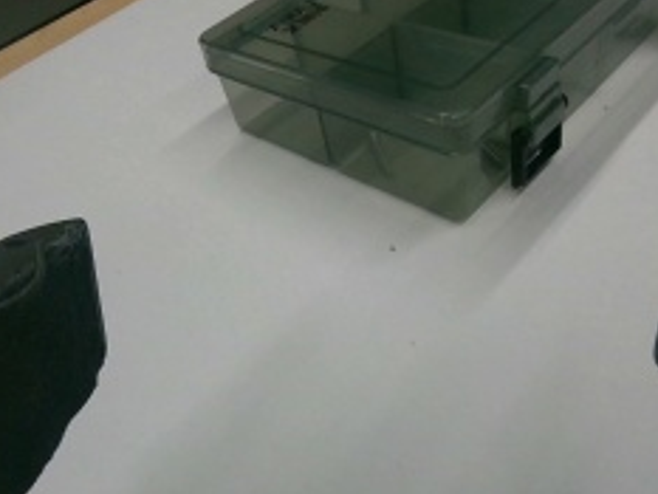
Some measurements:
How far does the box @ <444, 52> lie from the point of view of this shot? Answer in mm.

Roughly 235mm.

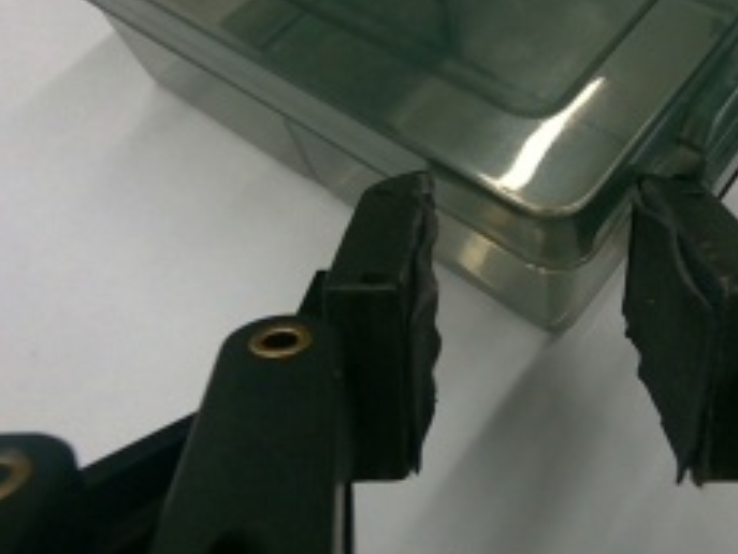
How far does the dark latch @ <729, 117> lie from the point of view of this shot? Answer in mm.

Roughly 93mm.

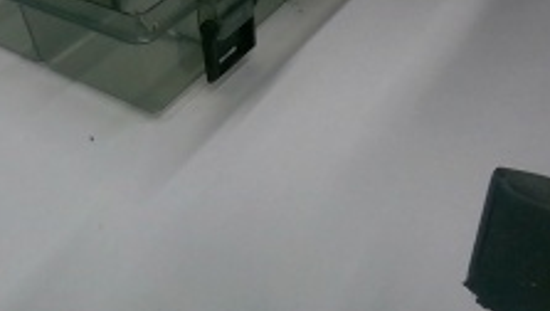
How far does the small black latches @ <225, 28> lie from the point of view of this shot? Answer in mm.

Roughly 193mm.

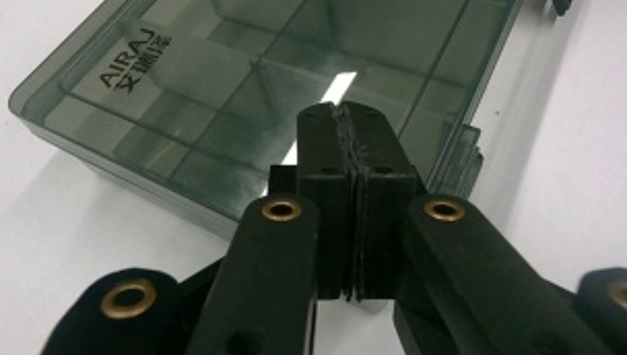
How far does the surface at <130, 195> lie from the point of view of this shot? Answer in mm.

Roughly 174mm.

